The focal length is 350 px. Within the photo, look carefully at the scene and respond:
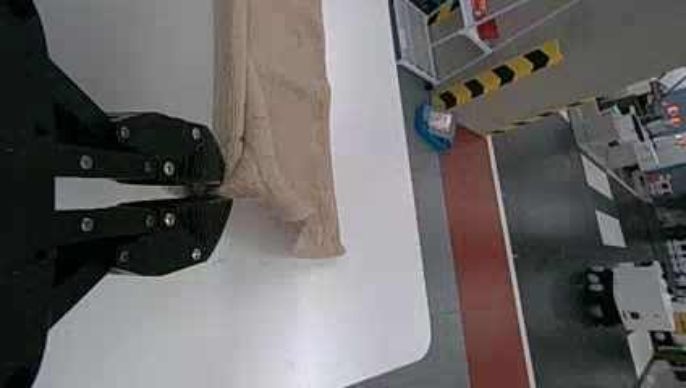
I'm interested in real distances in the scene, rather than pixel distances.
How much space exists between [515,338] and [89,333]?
9.202ft

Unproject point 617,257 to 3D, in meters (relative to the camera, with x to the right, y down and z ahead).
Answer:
(4.434, 1.079, 5.735)

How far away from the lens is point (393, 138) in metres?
0.560

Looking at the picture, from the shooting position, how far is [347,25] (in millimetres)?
541

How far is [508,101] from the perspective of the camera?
233.5 centimetres

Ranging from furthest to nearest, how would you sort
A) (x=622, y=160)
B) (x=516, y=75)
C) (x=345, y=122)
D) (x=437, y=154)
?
(x=622, y=160)
(x=437, y=154)
(x=516, y=75)
(x=345, y=122)

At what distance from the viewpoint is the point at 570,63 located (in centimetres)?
195.7

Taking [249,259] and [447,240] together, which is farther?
[447,240]

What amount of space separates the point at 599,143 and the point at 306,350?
6.864 metres

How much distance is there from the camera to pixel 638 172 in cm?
939.0

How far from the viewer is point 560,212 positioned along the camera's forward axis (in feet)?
13.466

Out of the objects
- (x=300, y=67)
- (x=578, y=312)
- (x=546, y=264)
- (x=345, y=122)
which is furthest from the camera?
(x=578, y=312)

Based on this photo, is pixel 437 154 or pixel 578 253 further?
pixel 578 253

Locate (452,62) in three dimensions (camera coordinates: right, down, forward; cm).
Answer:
(68.7, -86.3, 231.5)

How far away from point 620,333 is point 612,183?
11.997 feet

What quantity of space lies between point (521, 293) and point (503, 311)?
0.410 m

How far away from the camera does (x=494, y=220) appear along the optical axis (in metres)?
2.721

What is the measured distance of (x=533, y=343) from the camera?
271.4cm

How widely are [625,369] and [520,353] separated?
3.162m

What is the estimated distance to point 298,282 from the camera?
37.3 cm

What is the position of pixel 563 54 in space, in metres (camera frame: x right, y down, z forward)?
(1.158, -0.745, 1.870)

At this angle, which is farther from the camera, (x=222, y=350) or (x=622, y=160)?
(x=622, y=160)

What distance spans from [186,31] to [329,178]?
21.2 cm
